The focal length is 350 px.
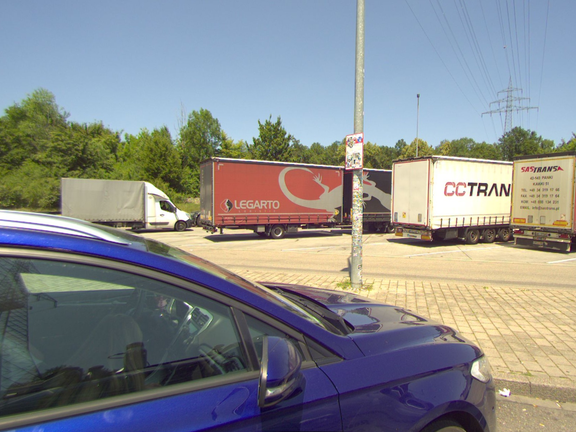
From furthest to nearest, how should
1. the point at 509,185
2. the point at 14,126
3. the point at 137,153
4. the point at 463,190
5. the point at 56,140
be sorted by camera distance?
the point at 14,126 > the point at 137,153 > the point at 56,140 > the point at 463,190 > the point at 509,185

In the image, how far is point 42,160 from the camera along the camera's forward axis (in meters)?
38.7

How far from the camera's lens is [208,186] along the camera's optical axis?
17675mm

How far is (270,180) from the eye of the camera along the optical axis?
18942 millimetres

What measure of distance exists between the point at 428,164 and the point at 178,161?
3664 cm

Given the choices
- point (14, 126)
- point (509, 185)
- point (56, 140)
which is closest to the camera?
point (509, 185)

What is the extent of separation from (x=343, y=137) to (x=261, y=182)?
486 inches

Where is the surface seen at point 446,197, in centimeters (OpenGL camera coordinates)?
(732, 81, -1594)

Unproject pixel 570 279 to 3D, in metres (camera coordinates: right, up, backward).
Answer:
(6.51, -1.41, -7.74)

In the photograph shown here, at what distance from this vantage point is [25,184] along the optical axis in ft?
98.9

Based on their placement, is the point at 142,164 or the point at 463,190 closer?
the point at 463,190

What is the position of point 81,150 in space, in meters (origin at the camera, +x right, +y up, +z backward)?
(-21.56, 6.60, -38.82)

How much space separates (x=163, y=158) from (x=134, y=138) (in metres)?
8.16

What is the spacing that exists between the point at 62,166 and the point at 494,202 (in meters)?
38.6

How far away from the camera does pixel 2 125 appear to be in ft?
145

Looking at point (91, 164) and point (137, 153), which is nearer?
point (91, 164)

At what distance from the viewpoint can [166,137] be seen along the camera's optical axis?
44.0 metres

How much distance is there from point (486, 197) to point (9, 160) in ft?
154

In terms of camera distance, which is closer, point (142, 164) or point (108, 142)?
point (142, 164)

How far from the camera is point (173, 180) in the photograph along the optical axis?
38108 mm

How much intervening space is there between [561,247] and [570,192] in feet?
8.28

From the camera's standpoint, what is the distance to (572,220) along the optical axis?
1365 cm

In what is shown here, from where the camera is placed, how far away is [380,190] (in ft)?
73.4
